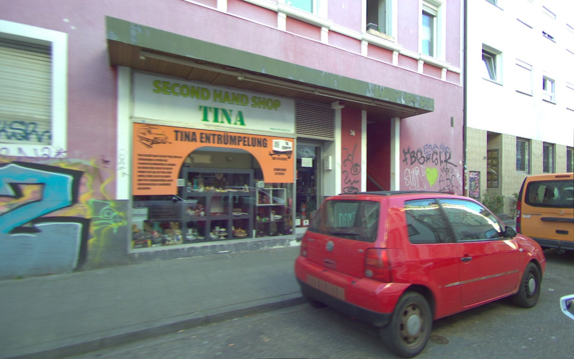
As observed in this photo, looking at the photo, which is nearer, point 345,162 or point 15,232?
point 15,232

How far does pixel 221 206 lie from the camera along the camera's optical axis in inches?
244

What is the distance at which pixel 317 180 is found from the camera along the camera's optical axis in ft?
25.1

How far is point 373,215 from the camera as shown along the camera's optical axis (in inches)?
114

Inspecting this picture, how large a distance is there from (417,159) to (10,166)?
8.99 m

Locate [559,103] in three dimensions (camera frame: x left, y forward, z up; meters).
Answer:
(-13.13, 14.30, 3.65)

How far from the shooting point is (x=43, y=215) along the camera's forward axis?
4.35 m

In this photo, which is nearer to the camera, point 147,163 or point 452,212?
point 452,212

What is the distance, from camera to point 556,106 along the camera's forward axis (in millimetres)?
14123

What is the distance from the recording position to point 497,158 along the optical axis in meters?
11.4

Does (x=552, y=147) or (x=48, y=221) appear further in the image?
(x=552, y=147)

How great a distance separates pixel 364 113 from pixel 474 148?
528cm

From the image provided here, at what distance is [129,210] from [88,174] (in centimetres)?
81

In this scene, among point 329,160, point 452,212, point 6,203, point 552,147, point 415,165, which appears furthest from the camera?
point 552,147

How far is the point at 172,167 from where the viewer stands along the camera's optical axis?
17.4 feet

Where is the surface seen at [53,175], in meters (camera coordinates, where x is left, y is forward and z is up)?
(3.54, 4.42, 0.09)

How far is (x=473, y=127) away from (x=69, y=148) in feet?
37.9

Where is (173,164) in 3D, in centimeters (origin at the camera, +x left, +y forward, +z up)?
(209, 534, 31)

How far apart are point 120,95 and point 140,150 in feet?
2.98

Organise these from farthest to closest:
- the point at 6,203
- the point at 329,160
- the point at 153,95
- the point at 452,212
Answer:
the point at 329,160 → the point at 153,95 → the point at 6,203 → the point at 452,212

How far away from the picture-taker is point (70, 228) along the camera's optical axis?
452cm

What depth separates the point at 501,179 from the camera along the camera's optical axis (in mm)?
11477

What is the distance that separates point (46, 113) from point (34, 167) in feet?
2.78
